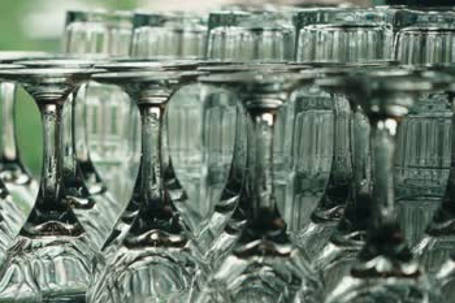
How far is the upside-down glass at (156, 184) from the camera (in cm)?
133.0
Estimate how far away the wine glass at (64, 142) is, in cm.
146.8
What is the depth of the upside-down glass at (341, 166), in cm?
132.4
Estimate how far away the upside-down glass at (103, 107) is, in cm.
188.6
